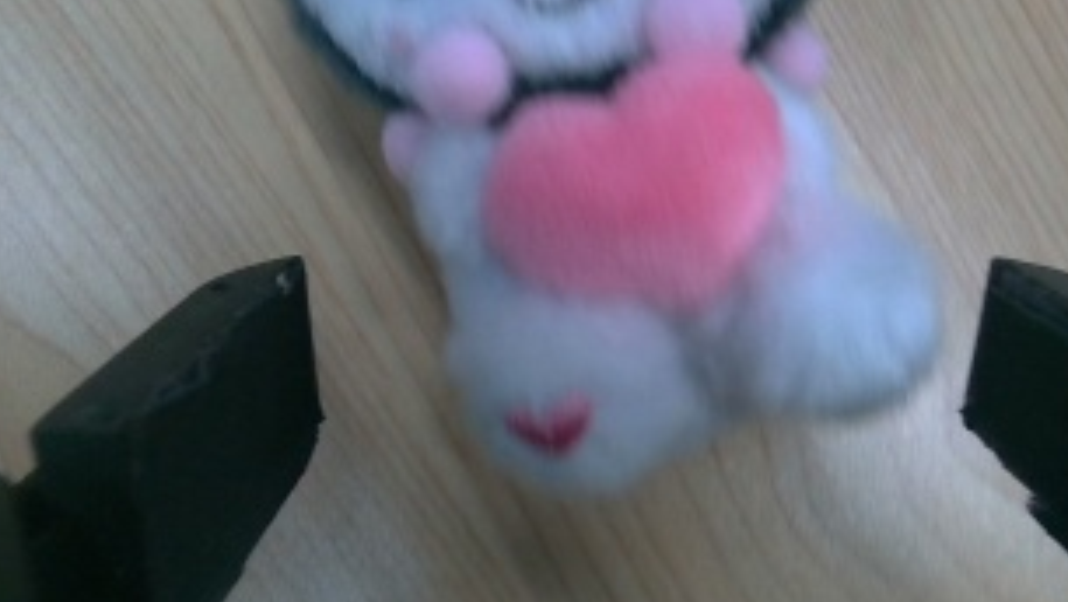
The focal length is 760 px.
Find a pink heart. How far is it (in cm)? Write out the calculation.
Position in the image: (639, 180)
Endpoints: (605, 100), (687, 304)
Size in the image = sqrt((687 - 605)**2 + (304 - 100)**2) = 220 px
Real size ~ 2.3 cm
Distance = focal length * real size / size in the image = 760 * 2.3 / 220 = 7.9 cm
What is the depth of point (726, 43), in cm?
8.1
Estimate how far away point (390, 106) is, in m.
0.09
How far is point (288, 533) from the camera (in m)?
0.12
